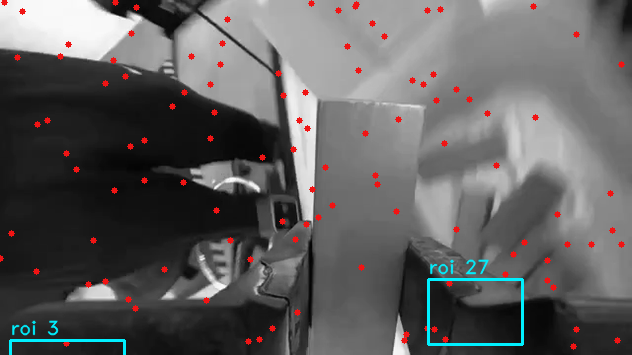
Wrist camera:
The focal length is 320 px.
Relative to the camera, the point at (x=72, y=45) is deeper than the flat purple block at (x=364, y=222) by 226.7 cm.
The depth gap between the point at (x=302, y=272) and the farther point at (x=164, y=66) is 193.1 cm.
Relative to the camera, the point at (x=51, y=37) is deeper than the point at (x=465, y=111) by 197.3 cm.
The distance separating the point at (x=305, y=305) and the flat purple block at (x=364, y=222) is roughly 2.5 cm.
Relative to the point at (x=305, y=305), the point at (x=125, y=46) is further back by 233.1 cm.
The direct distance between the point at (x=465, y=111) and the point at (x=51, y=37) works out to 300.7 cm.
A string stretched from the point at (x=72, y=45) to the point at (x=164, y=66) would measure 96.9 cm.
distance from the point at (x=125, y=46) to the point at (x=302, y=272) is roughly 295.4 cm
